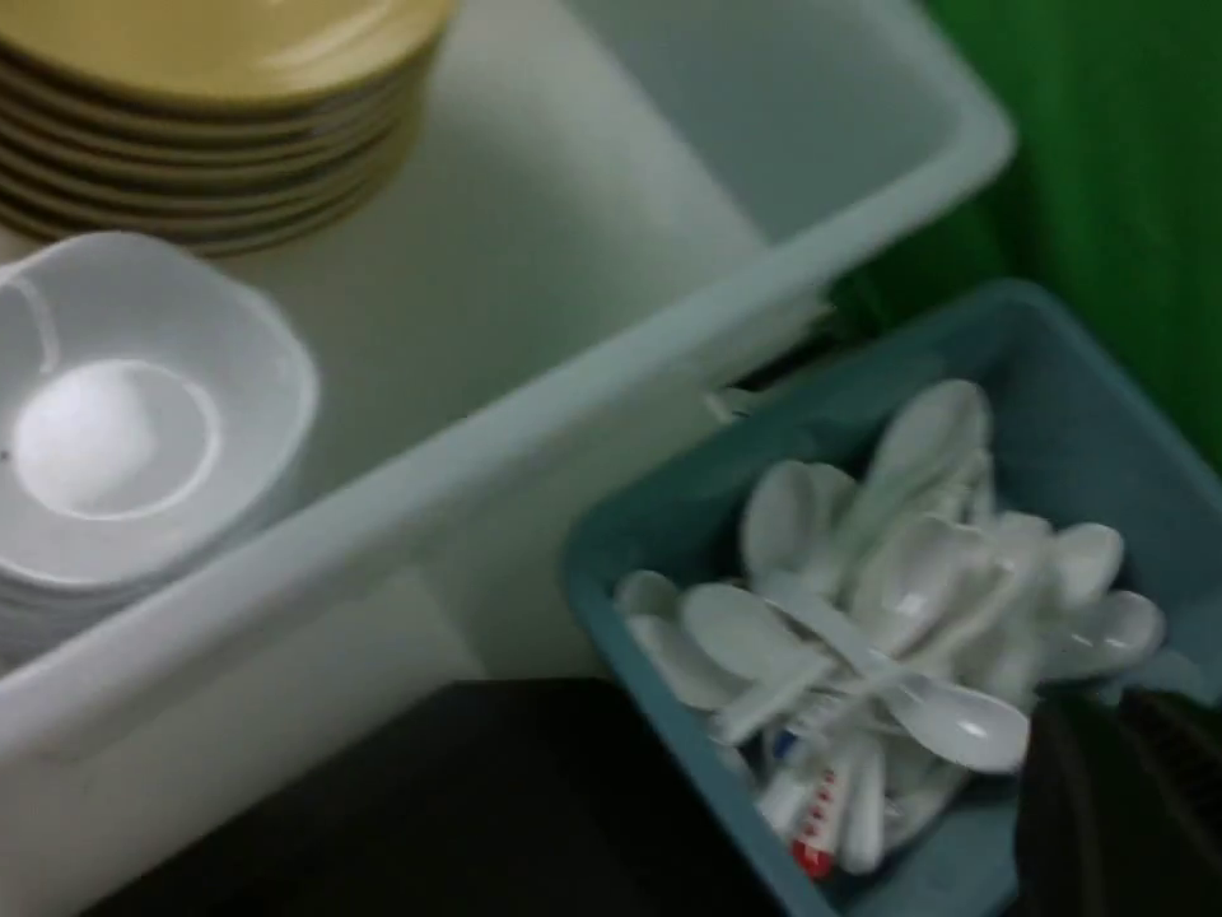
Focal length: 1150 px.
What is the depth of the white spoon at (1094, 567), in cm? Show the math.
Physical span ≈ 3.0 cm
Opposite edges: (1055, 567), (1119, 567)
Apparent span = 1119 − 1055 = 64 px
Depth = focal length × physical span ÷ apparent span = 1150 × 3.0 ÷ 64 = 53.9 cm
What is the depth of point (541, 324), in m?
0.57
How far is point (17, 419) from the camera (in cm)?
38.0
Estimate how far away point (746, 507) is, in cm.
48.4
